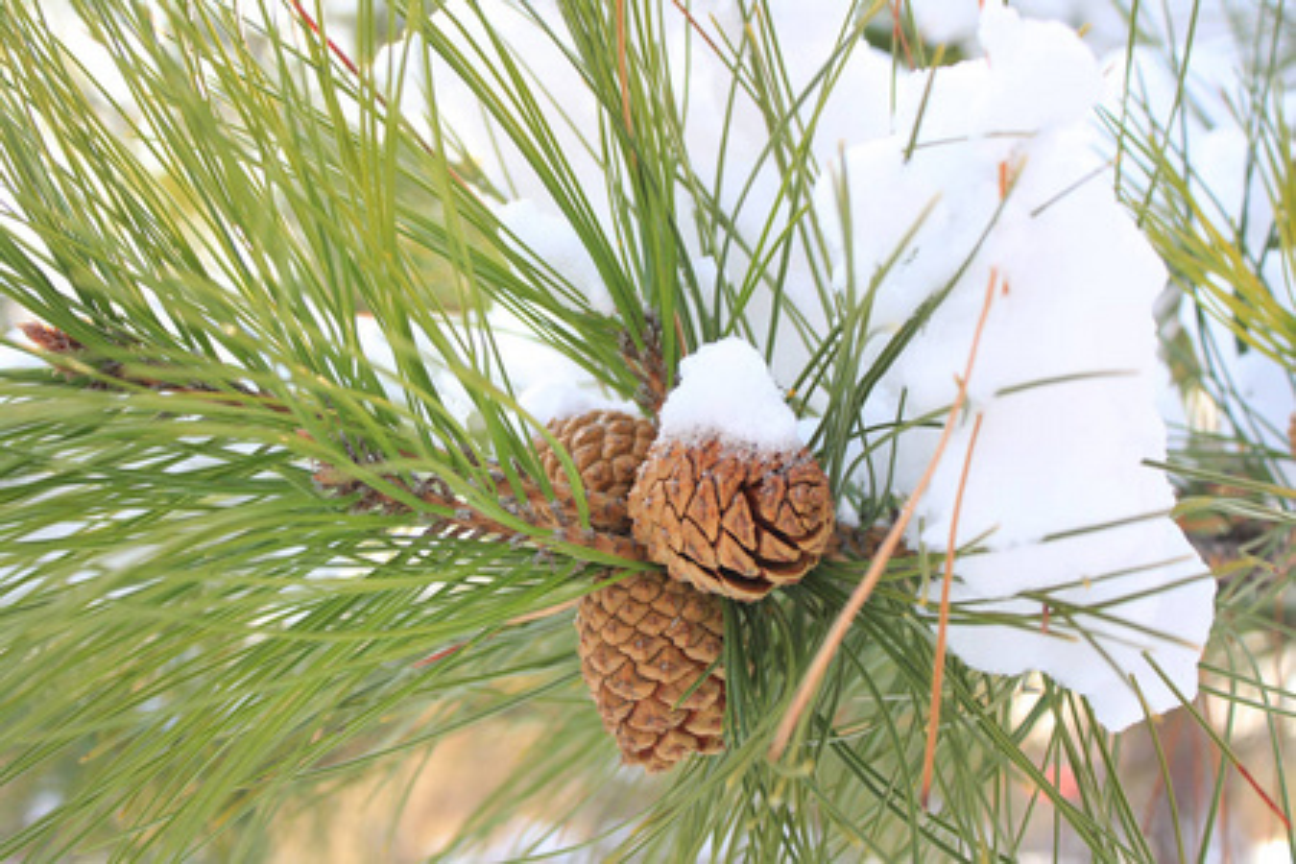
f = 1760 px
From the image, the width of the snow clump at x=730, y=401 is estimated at 3cm.
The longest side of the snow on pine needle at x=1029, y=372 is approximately 15cm.
